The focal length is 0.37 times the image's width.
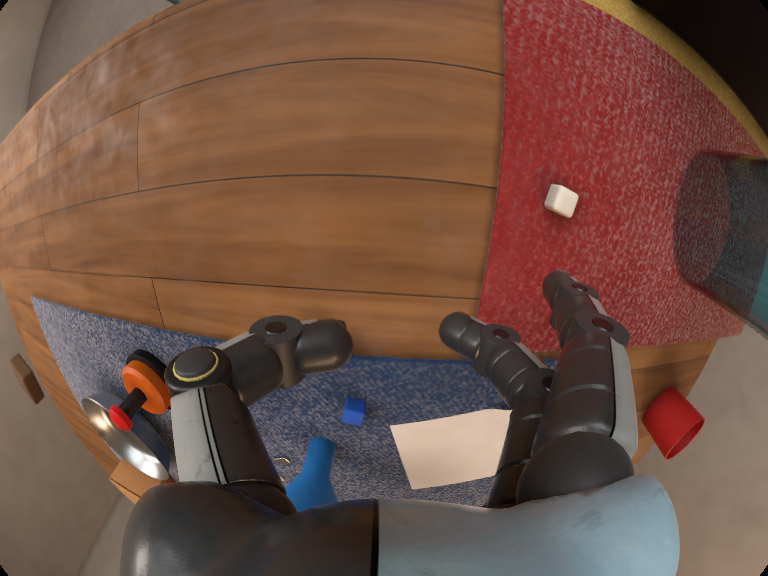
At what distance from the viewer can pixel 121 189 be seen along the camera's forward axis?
0.191 meters

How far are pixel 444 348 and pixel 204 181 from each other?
253 millimetres

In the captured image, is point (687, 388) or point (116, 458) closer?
point (687, 388)

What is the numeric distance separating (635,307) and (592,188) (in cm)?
14.6

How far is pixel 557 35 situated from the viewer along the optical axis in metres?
0.131

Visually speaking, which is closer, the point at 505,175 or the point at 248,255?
the point at 505,175

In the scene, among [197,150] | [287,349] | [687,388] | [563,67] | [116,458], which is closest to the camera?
[287,349]

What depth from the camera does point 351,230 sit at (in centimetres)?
20.7

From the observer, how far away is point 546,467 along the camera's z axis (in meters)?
0.038

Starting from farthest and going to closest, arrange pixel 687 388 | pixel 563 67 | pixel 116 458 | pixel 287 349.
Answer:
pixel 116 458 > pixel 687 388 > pixel 563 67 > pixel 287 349

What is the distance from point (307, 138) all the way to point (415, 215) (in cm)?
9.7

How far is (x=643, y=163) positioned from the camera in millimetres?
164

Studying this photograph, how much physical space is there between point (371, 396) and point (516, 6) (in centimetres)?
36.7

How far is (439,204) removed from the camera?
19.8cm

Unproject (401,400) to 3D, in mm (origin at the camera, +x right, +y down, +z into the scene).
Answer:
(17, 110, 263)

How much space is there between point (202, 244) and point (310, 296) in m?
0.110

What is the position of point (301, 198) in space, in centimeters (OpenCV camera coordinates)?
(-6.1, -6.6, 19.8)

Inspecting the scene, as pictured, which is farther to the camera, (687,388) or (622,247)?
(687,388)

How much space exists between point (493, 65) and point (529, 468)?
232 mm

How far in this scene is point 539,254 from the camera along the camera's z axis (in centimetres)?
20.4

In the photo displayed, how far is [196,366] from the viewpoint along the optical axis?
84mm

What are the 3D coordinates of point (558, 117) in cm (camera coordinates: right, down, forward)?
(13.2, -12.9, 16.0)

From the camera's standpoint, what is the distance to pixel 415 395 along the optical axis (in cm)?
26.0
